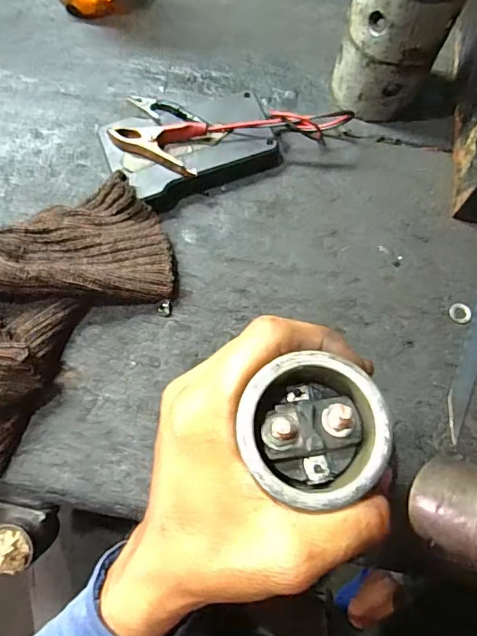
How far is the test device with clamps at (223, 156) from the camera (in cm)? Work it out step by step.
Endpoints: (138, 197), (350, 112)
Physical size ≈ 16.4 cm
Size in pixels = √((350 − 138)² + (197 − 112)²) = 228 px
Focal length ≈ 470 px
Depth = focal length × physical size ÷ size in pixels = 470 × 16.4 ÷ 228 = 33.8 cm
